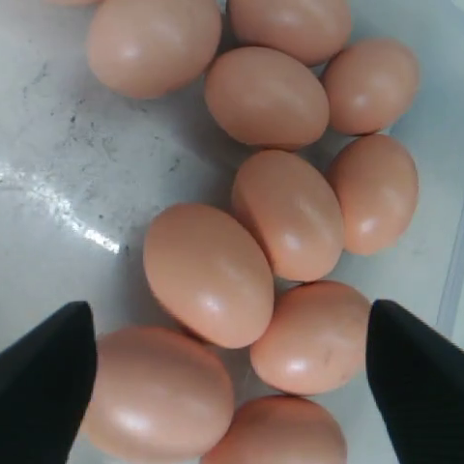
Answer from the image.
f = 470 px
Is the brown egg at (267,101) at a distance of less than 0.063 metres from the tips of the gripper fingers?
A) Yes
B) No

B) No

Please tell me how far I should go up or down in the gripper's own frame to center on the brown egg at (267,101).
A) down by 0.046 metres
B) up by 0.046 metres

B) up by 0.046 metres

